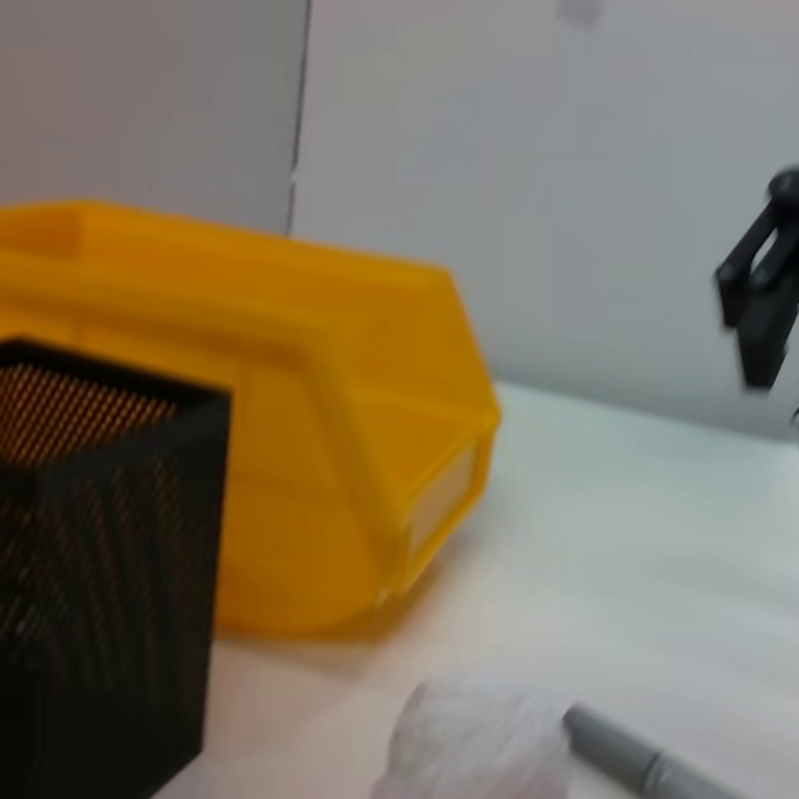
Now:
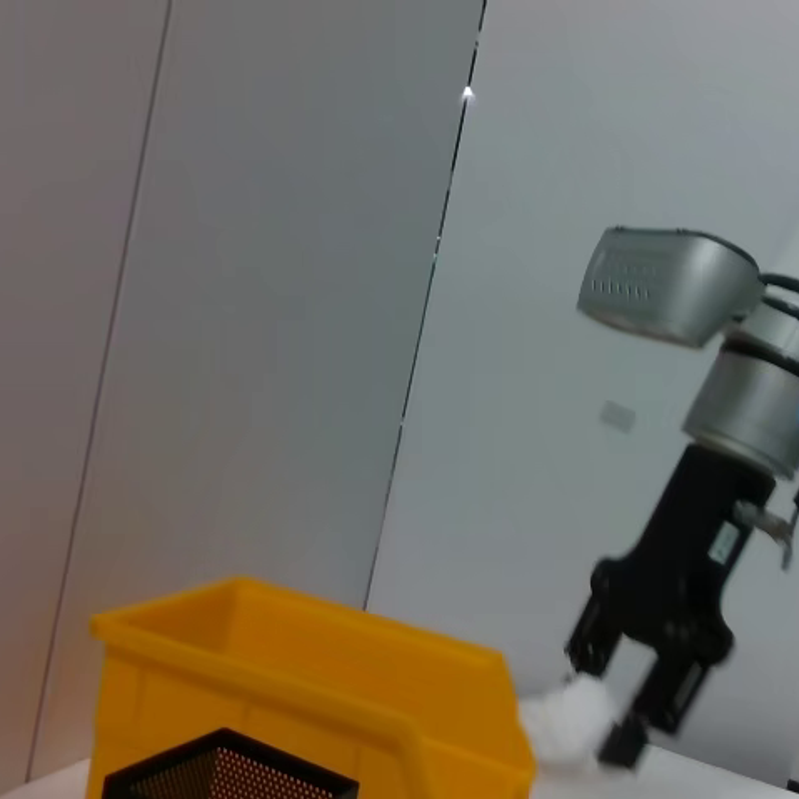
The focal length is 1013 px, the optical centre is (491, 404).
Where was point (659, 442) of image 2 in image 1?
[634, 44]
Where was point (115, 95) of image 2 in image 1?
out of view
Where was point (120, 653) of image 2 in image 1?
out of view
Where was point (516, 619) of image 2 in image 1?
[466, 285]
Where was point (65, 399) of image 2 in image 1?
out of view
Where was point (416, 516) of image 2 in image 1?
[335, 169]
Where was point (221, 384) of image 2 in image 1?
out of view
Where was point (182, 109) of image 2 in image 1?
out of view
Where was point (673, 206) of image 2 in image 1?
out of view
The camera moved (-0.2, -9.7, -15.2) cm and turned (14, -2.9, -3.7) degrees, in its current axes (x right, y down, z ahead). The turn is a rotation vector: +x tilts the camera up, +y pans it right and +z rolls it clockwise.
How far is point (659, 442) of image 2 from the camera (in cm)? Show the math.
Same point in image 1: (634, 44)
Lens distortion: small
With the camera's turn undone = (634, 44) rotated by (-14, 2.9, 3.7) degrees = (692, 314)
Shift in y = 314 − 442 = -128 px
Pixels from centre = 314 − 404 = -90 px
Depth = (focal length × move down − pixels from centre × move ahead) / shift = (1013 × (-9.7) − (-90) × (-15.2)) / (-128) = (-9826.1 − 1368) / (-128) = -11194.1 / (-128) = 87.5 cm
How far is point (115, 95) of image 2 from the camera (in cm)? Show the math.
Same point in image 1: out of view, so can't triangulate
Depth by eye ≈ 53.5 cm
